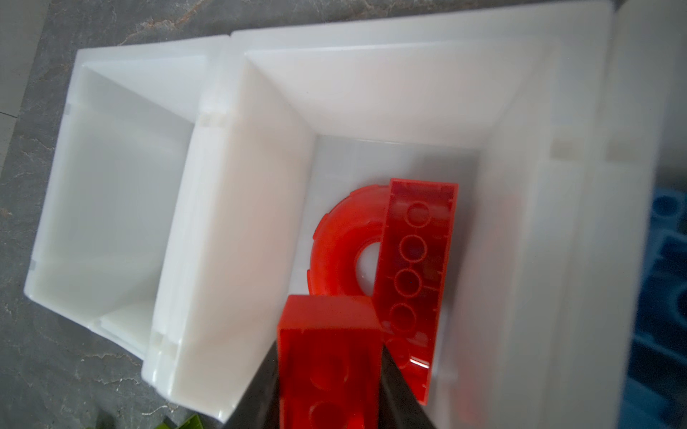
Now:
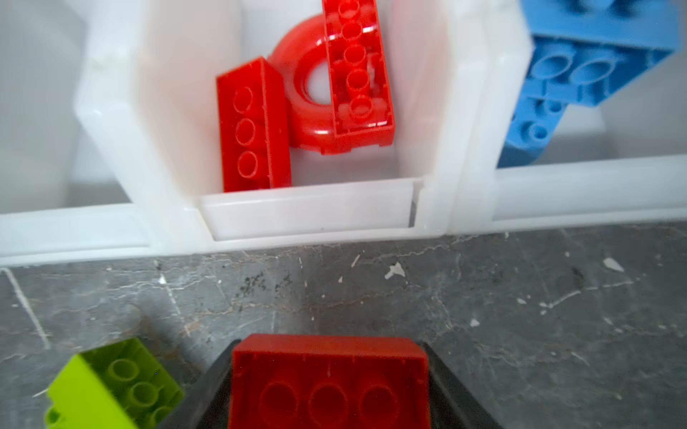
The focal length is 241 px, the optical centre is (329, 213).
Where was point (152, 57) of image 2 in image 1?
[201, 336]
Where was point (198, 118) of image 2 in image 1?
[243, 334]
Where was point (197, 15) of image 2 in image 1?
[254, 231]
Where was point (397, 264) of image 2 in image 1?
out of view
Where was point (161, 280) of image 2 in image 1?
hidden
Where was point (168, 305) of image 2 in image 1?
hidden
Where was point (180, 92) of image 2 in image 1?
[227, 332]
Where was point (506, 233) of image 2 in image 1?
out of view
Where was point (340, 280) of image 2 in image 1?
out of view
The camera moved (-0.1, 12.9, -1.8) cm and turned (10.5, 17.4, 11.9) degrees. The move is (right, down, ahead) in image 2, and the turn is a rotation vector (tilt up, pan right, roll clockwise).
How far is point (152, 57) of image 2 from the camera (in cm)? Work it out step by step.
In image 1: (201, 336)
Lens distortion: small, but non-square pixels can throw off triangulation
Depth by eye ~ 8.8 cm
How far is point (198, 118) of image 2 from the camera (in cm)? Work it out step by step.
In image 1: (243, 334)
Lens distortion: small, but non-square pixels can throw off triangulation
Depth by eye ~ 11.1 cm
